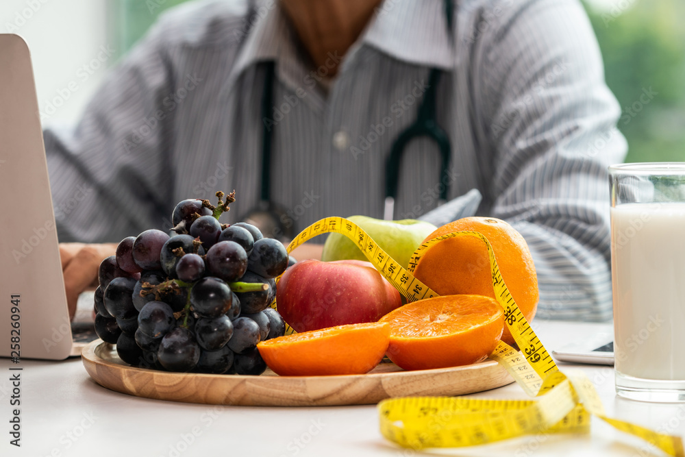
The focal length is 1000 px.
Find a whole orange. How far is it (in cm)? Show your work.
Position in the image: (475, 267)
Edges: (425, 241), (537, 281)
Apparent size = √((537 - 425)² + (281 - 241)²) = 119 px
Physical size ≈ 7.6 cm
Distance from the camera = focal length × physical size / apparent size = 1000 × 7.6 / 119 = 63.9 cm
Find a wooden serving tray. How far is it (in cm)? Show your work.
Position in the image: (290, 388)
Edges: (92, 377), (513, 381)
Apparent size = √((513 - 92)² + (381 - 377)²) = 421 px
Physical size ≈ 23.4 cm
Distance from the camera = focal length × physical size / apparent size = 1000 × 23.4 / 421 = 55.6 cm
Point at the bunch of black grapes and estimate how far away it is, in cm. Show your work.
Position in the image: (192, 293)
Edges: (95, 319), (287, 266)
Apparent size = √((287 - 95)² + (319 - 266)²) = 199 px
Physical size ≈ 11.4 cm
Distance from the camera = focal length × physical size / apparent size = 1000 × 11.4 / 199 = 57.3 cm
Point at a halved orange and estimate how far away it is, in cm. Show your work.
Position in the image: (328, 351)
Edges: (262, 357), (388, 342)
Apparent size = √((388 - 262)² + (357 - 342)²) = 127 px
Physical size ≈ 7.2 cm
Distance from the camera = focal length × physical size / apparent size = 1000 × 7.2 / 127 = 56.7 cm
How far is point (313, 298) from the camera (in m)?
0.63
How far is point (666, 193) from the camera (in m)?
0.56
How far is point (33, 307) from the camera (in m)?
0.64
